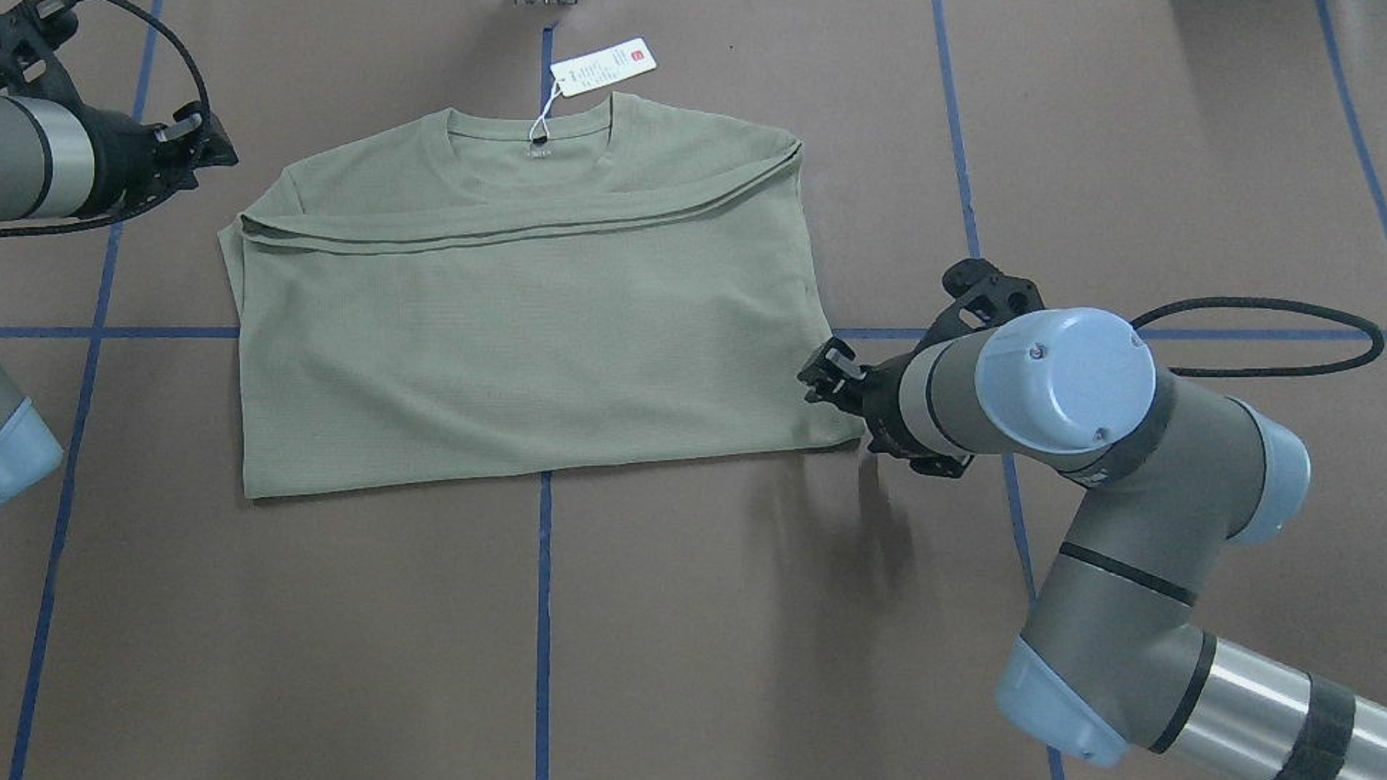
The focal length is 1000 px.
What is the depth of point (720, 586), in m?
0.819
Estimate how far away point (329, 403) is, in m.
0.862
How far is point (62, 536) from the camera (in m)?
0.826
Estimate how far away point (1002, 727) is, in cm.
78.4
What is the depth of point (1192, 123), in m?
0.986
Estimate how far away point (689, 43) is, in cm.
101.9
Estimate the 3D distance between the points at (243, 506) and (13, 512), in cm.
18.9
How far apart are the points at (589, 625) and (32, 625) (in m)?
0.446
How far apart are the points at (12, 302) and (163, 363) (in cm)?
15.5
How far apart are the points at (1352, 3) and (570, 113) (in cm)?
82.4
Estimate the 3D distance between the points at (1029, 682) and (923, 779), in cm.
22.7
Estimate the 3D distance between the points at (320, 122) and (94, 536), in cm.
44.7
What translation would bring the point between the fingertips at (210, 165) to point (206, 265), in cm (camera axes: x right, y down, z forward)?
-3.8, 6.5, 9.6
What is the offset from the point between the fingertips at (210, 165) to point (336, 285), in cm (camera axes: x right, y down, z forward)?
9.0, 8.9, 6.2
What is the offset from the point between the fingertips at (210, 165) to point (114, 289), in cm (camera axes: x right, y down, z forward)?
-11.5, 9.0, 7.8
